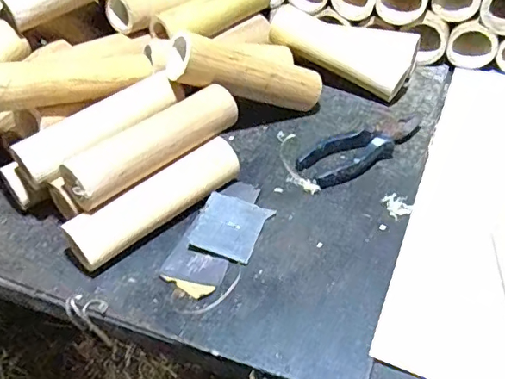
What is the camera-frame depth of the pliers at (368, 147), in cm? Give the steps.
Edge pixels: (296, 170), (421, 120)
Actual size across the line of sight ≈ 14.9 cm
Size in pixels = √((421 − 296)² + (170 − 120)²) = 135 px
Focal length ≈ 500 px
Distance from the camera = focal length × actual size ÷ size in pixels = 500 × 14.9 ÷ 135 = 55.2 cm
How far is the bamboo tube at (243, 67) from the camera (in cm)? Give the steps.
Edge pixels: (168, 53), (322, 90)
Actual size across the line of sight ≈ 17.9 cm
Size in pixels = √((322 − 168)² + (90 − 53)²) = 158 px
Distance from the camera = focal length × actual size ÷ size in pixels = 500 × 17.9 ÷ 158 = 56.6 cm
